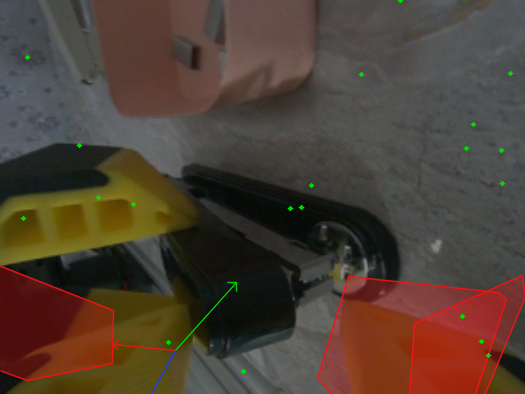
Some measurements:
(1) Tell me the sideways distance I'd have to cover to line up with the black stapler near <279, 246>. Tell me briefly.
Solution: From here, 0.5 cm right.
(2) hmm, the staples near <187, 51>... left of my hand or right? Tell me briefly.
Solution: Left for the staples near <187, 51>.
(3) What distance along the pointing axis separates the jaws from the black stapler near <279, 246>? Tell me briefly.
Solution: 3.1 cm.
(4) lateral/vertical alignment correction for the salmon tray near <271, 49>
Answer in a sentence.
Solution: Correction is 0.1 cm right and 7.1 cm up.
